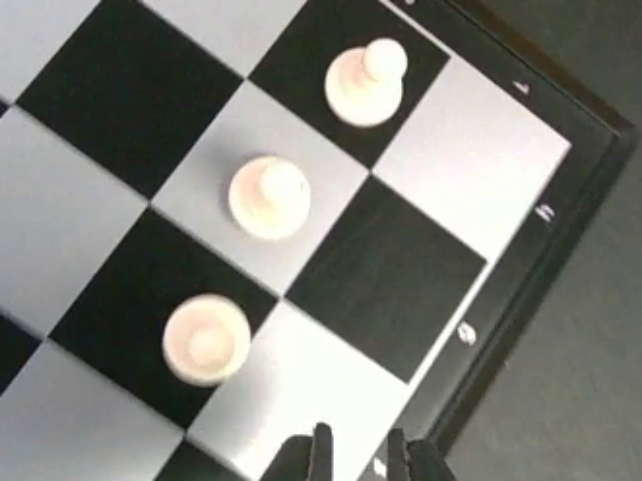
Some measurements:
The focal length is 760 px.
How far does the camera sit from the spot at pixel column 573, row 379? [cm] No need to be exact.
Estimated at 18 cm.
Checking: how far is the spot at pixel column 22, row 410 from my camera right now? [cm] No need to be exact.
Its depth is about 14 cm.
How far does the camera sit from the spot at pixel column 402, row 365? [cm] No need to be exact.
Estimated at 15 cm.
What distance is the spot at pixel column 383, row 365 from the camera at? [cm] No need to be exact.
15 cm or so.
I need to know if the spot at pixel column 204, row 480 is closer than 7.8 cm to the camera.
No
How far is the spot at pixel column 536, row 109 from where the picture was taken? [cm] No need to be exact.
Approximately 16 cm.
